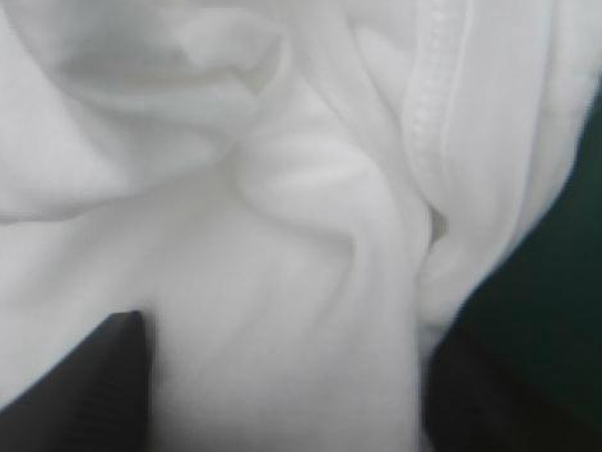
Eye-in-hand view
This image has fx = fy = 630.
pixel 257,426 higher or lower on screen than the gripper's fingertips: Lower.
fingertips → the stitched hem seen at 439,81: 0.06 metres.
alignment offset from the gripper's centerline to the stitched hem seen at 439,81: Right by 0.03 metres / up by 0.05 metres.
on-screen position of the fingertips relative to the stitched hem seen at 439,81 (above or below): Below.
